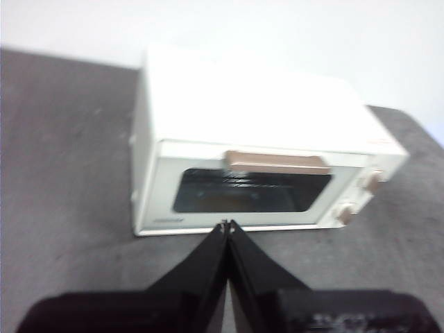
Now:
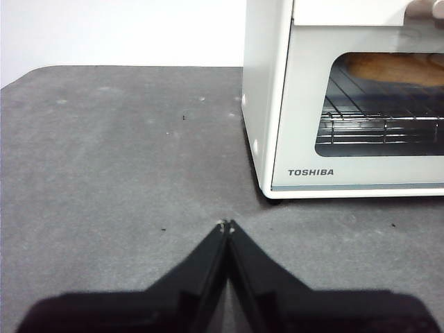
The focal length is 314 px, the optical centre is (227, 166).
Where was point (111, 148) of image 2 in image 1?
[8, 170]
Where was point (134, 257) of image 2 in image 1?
[35, 280]
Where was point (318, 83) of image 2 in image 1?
[173, 180]
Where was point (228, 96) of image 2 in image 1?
[121, 112]
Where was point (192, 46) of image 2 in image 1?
[91, 44]
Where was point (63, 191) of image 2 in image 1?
out of view
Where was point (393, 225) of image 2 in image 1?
hidden
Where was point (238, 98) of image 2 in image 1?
[130, 116]
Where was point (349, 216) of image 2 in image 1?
[191, 243]
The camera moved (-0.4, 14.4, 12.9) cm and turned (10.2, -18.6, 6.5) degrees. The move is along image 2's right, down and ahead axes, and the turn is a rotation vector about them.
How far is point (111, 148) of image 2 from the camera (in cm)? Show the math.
Match in image 1: (8, 170)
Lens distortion: small
With the camera's turn undone = (8, 170) rotated by (-10.2, 18.6, -6.5) degrees = (137, 239)
Shift in y = 239 − 148 = 91 px
Pixels from centre = 239 − 166 = 73 px
Depth = (focal length × move down − pixels from centre × move ahead) ÷ shift = (314 × 14.4 − 73 × 12.9) ÷ 91 = (4521.6 − 941.7) ÷ 91 = 3579.9 ÷ 91 = 39.3 cm
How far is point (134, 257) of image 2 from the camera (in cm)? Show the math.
Match in image 1: (35, 280)
Lens distortion: small
With the camera's turn undone = (35, 280) rotated by (-10.2, 18.6, -6.5) degrees = (161, 344)
Shift in y = 344 − 257 = 87 px
Pixels from centre = 344 − 166 = 178 px
Depth = (focal length × move down − pixels from centre × move ahead) ÷ shift = (314 × 14.4 − 178 × 12.9) ÷ 87 = (4521.6 − 2296.2) ÷ 87 = 2225.4 ÷ 87 = 25.6 cm
